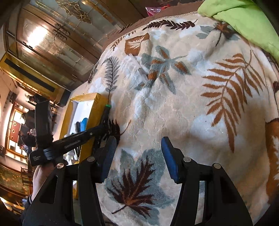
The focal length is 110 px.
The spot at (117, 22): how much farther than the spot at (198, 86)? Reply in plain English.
Estimated 60.7 cm.
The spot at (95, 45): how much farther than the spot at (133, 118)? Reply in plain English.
Estimated 86.9 cm.
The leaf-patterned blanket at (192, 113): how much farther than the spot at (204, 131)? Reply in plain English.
Estimated 2.1 cm.
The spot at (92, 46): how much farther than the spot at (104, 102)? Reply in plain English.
Estimated 82.0 cm.
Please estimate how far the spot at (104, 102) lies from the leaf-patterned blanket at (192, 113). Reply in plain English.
Just about 20.3 cm.
